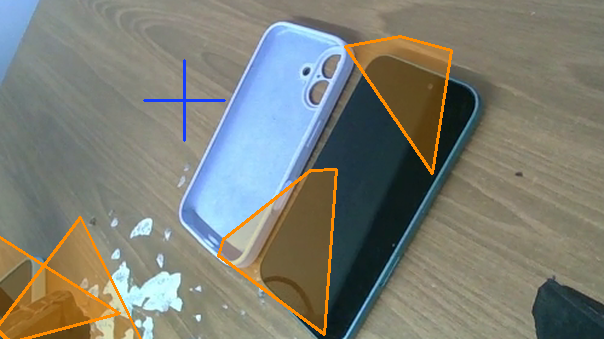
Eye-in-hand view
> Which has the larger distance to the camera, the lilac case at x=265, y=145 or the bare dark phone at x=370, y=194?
the lilac case
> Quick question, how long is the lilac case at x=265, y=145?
152 millimetres
